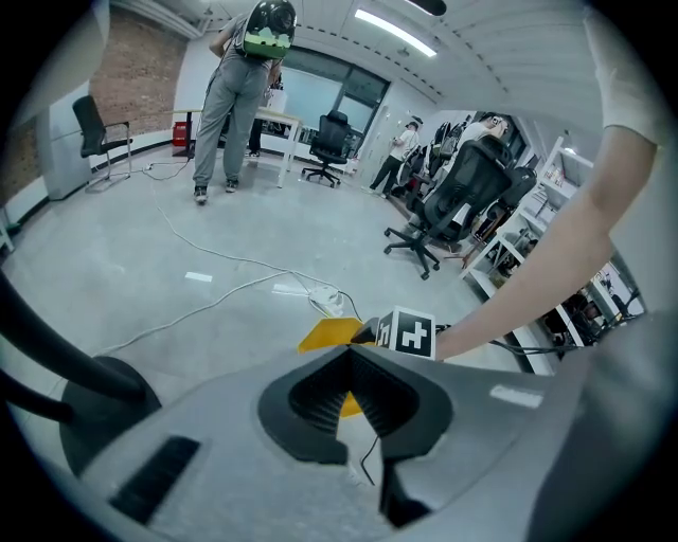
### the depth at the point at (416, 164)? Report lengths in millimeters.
3378 millimeters

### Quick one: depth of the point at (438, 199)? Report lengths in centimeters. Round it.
96 centimeters

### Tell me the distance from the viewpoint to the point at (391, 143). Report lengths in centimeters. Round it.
291 centimeters

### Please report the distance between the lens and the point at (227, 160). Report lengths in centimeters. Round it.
100 centimeters

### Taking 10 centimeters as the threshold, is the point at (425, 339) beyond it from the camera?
Yes

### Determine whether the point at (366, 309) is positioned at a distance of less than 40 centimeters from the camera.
No

